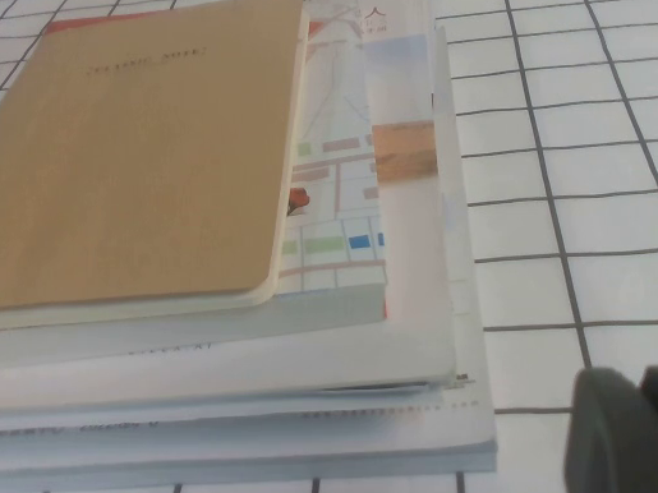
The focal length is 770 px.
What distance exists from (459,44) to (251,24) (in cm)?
13.9

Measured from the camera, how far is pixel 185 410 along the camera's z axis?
26.6 cm

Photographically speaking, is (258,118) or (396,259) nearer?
(396,259)

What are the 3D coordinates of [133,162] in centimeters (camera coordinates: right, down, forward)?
(-9.1, -3.9, 36.1)

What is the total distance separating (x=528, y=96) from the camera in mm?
442

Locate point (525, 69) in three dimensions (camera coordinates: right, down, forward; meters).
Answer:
(0.117, -0.105, 0.464)

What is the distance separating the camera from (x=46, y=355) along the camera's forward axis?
0.29m

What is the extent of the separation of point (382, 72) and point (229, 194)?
143mm

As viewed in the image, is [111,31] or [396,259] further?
[111,31]

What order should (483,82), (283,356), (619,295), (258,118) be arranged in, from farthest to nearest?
(483,82) → (258,118) → (619,295) → (283,356)

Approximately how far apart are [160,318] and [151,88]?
0.18 m

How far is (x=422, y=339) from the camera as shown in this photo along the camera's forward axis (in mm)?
265

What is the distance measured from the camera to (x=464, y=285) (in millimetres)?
317

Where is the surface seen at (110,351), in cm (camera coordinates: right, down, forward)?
(-8.1, 3.9, 28.7)

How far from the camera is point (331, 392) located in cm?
25.6

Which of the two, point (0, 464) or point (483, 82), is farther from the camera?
point (483, 82)

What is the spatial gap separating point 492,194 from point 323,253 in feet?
0.41

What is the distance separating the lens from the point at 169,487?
0.944 ft

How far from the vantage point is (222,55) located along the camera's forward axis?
16.90 inches

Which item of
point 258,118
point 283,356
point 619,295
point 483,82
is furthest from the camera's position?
point 483,82

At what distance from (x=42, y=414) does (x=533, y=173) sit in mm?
253

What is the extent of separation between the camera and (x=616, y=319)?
307 millimetres
